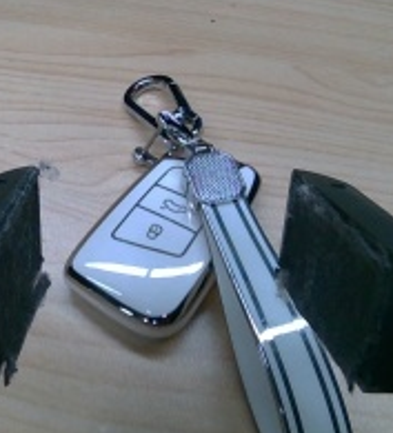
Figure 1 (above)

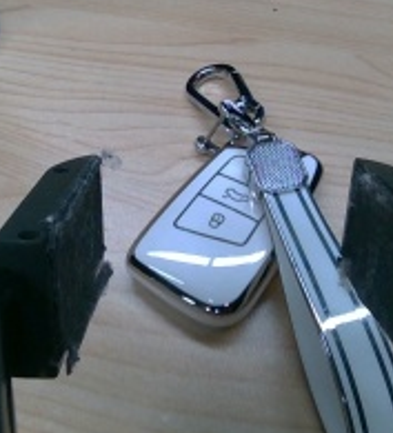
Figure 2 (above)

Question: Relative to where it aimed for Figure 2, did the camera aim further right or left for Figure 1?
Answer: Right.

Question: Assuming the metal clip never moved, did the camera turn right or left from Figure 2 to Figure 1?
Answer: Right.

